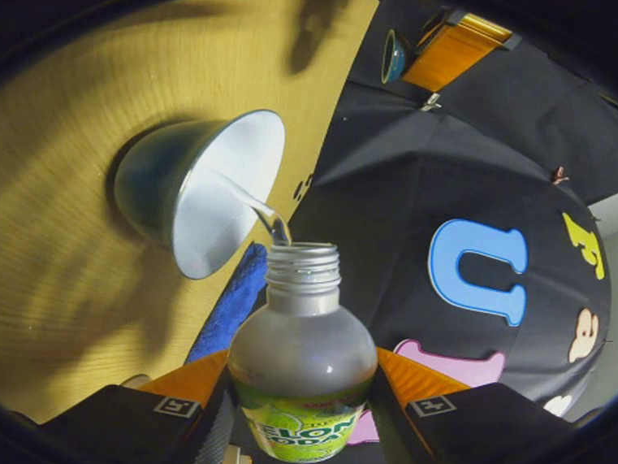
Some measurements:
distance camera to the point at <413, 385>: 8.0 centimetres
the point at <412, 252> depth value: 54.2 centimetres
depth at the point at <394, 257>: 54.1 centimetres
the point at <222, 393> depth value: 7.9 centimetres
distance from camera to the point at <469, 116>: 45.4 centimetres
measured distance the point at <412, 252> to the point at <413, 385>: 50.0 centimetres
distance from camera to the point at <442, 358>: 42.4 centimetres
the point at <395, 281> z-depth: 51.5 centimetres
